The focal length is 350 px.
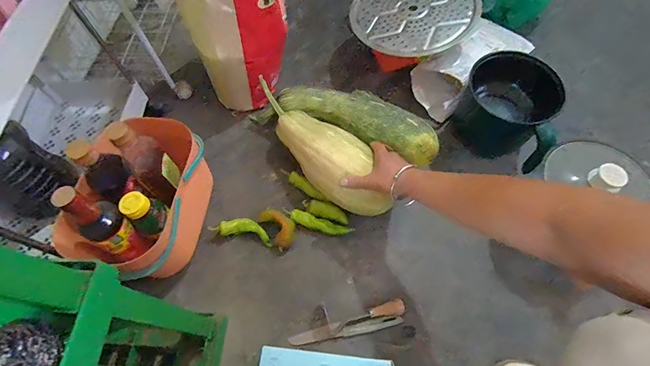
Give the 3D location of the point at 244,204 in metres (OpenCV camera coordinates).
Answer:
(-0.162, 0.044, 0.707)

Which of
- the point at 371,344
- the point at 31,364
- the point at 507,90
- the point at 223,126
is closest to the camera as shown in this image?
the point at 31,364

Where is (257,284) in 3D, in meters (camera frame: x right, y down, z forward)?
(-0.122, 0.184, 0.638)

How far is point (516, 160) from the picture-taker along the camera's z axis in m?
0.690

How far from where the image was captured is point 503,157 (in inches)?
27.78

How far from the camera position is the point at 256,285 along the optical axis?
2.089 ft

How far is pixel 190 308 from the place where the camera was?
1.945ft

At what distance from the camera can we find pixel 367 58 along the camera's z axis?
0.836 meters

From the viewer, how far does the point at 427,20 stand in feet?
2.431

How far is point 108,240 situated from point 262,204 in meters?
0.270

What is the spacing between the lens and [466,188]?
438 mm

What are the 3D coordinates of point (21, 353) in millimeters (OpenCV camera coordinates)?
(-218, 122, 252)

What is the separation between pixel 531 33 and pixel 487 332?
743 millimetres

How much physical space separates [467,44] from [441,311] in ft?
1.883

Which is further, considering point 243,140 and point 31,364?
point 243,140

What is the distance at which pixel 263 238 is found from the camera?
66.1 centimetres

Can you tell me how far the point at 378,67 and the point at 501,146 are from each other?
32.8 cm

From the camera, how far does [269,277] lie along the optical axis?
2.111ft

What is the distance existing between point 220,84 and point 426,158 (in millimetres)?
475

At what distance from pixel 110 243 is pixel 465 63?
748 mm

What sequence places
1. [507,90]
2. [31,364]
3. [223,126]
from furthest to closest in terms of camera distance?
[223,126] > [507,90] > [31,364]

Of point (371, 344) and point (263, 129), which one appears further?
point (263, 129)

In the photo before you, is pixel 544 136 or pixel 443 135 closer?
pixel 544 136
